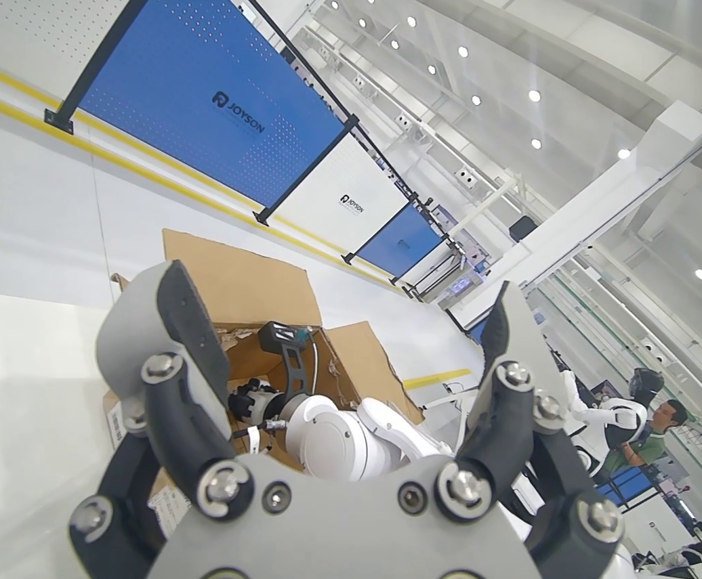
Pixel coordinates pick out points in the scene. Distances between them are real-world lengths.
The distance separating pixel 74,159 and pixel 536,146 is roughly 9.12 m.
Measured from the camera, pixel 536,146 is 7.74 m away.
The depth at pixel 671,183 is 6.30 m.
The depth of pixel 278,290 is 0.55 m.
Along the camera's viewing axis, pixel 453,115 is 8.45 m out.
